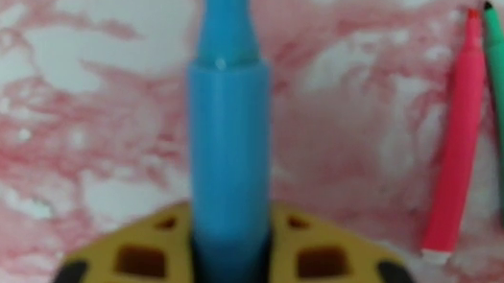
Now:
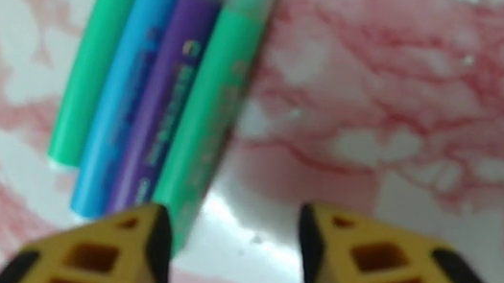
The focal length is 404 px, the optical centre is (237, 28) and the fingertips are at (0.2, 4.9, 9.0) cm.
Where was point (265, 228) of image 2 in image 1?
out of view
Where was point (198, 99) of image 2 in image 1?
out of view
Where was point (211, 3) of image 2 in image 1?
out of view
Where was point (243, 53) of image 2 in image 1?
out of view
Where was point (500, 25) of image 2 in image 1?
[72, 226]
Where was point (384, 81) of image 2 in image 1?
[19, 279]
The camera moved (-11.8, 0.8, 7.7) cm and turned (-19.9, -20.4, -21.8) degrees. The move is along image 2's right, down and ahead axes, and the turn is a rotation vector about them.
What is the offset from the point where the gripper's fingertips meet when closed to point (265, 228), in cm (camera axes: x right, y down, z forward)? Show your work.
Match in image 1: out of view, so can't triangulate
Estimated depth: about 12.6 cm
Right of the camera: about 1.0 cm
Down from the camera: about 7.0 cm
From the fingertips = (right, down, depth) - fingertips = (1.0, 7.0, 12.6) - (0.2, 4.9, 9.0) = (0.8, 2.1, 3.6) cm
Between the fingers? no
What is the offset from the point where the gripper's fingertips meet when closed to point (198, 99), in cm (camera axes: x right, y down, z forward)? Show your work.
Match in image 1: out of view, so can't triangulate
Estimated depth: about 12.4 cm
Right of the camera = (x - centre x) * depth / focal length = (198 - 237) * 12.4 / 404 = -1.2 cm
Down from the camera = (y - centre y) * depth / focal length = (99 - 28) * 12.4 / 404 = 2.2 cm
From the fingertips = (right, down, depth) - fingertips = (-1.2, 2.2, 12.4) - (0.2, 4.9, 9.0) = (-1.4, -2.7, 3.4) cm
Between the fingers? no
